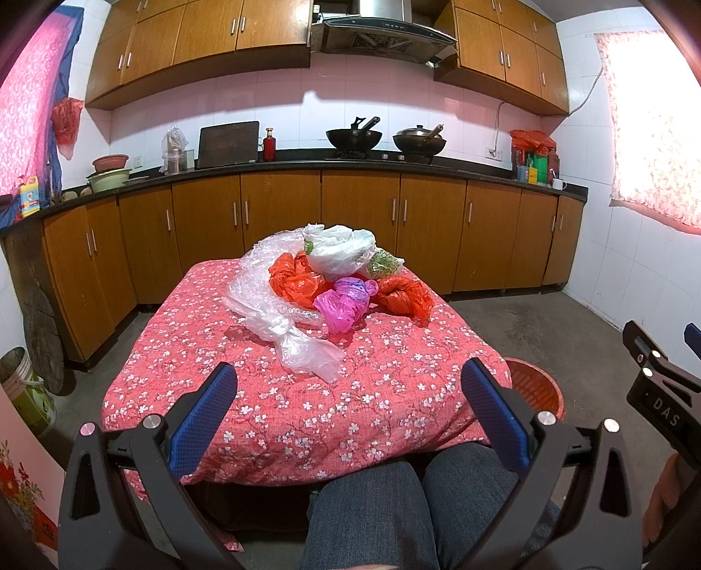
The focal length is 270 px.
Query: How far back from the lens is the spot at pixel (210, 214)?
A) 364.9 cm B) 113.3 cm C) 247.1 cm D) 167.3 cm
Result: B) 113.3 cm
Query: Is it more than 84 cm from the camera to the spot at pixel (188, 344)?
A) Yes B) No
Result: B) No
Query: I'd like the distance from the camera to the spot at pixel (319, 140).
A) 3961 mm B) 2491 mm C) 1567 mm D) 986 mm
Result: C) 1567 mm
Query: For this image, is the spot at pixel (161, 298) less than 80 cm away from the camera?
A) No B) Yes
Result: A) No
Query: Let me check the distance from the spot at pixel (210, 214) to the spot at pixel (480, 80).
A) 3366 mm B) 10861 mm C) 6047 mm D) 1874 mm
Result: D) 1874 mm
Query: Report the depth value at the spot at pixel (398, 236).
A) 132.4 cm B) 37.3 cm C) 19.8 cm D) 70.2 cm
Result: A) 132.4 cm
